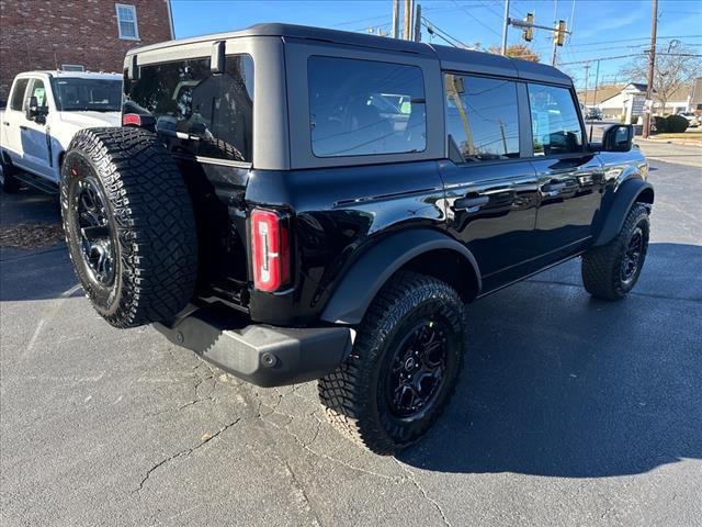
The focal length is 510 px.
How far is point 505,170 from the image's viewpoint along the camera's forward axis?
3.19m

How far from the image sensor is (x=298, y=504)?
2.30 m

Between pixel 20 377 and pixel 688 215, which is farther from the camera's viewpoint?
pixel 688 215

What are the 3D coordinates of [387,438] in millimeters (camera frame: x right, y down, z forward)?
(185, 879, 2551)

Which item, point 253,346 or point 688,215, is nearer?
point 253,346

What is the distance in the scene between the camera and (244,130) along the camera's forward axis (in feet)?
7.06

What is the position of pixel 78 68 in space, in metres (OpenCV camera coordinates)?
(-10.10, -7.21, 18.81)

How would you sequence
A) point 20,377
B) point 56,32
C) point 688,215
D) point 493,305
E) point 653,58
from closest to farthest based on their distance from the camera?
point 20,377 → point 493,305 → point 688,215 → point 56,32 → point 653,58

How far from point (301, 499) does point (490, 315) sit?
2582 mm

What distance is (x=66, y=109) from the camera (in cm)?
681

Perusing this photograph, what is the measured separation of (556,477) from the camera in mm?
2486

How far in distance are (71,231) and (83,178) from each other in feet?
1.50

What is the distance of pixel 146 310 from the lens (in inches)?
87.6

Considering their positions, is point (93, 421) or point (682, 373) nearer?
point (93, 421)

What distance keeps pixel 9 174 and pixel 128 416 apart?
317 inches

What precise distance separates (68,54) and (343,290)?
68.9 ft

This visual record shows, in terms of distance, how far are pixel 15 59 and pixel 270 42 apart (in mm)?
20406

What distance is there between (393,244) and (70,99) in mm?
6452

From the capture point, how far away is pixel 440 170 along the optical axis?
2762 millimetres

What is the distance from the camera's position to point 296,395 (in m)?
3.18

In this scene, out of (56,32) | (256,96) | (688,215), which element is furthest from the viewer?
(56,32)

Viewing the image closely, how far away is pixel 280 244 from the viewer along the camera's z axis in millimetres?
2076

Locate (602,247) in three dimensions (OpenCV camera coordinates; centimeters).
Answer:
(223, -14, 449)
